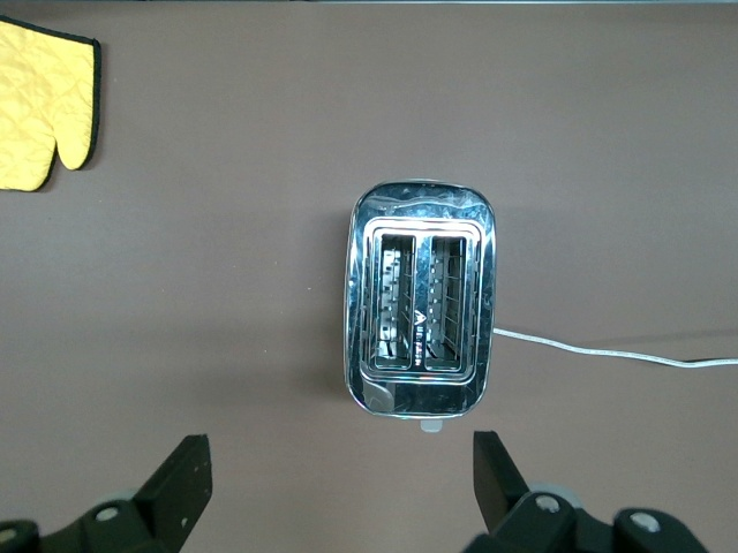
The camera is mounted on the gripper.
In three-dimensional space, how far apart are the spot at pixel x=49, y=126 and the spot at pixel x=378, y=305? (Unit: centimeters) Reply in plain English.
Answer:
Straight-line distance, the spot at pixel x=49, y=126 to the spot at pixel x=378, y=305: 52.9 centimetres.
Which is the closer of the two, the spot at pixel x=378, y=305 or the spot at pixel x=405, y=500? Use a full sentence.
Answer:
Comparing the spot at pixel x=378, y=305 and the spot at pixel x=405, y=500, the smaller distance from the camera belongs to the spot at pixel x=378, y=305.
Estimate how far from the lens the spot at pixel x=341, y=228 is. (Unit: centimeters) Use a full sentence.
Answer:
The spot at pixel x=341, y=228 is at a depth of 63.9 centimetres.
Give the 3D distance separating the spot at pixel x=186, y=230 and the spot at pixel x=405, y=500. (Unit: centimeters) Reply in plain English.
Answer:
Straight-line distance, the spot at pixel x=186, y=230 to the spot at pixel x=405, y=500: 50.7 centimetres.
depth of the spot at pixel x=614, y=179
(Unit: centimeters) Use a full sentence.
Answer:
From the lens, the spot at pixel x=614, y=179 is about 63.6 centimetres away.
